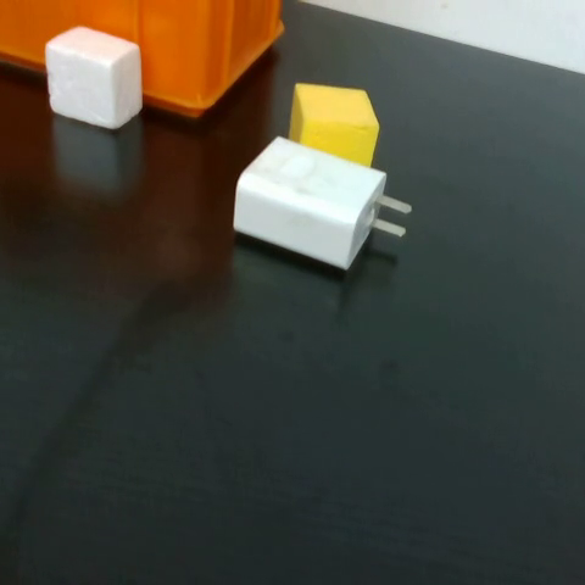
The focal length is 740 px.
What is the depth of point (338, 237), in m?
0.301
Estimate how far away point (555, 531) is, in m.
0.239
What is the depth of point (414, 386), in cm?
27.2
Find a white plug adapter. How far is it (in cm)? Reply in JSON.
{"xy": [311, 201], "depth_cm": 29.9}
